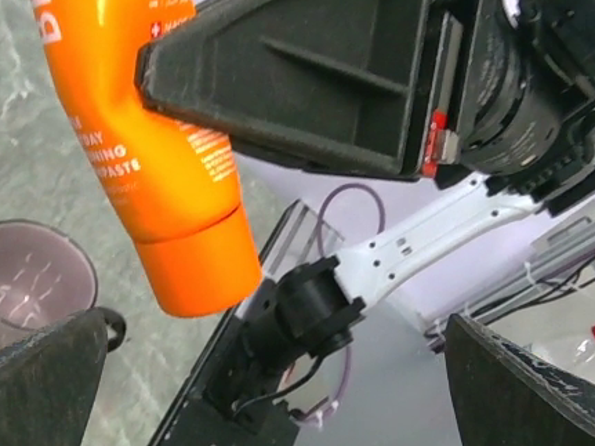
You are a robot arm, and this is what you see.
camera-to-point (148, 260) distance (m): 0.144
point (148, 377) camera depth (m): 0.543
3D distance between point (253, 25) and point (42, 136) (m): 0.550
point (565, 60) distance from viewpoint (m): 0.242
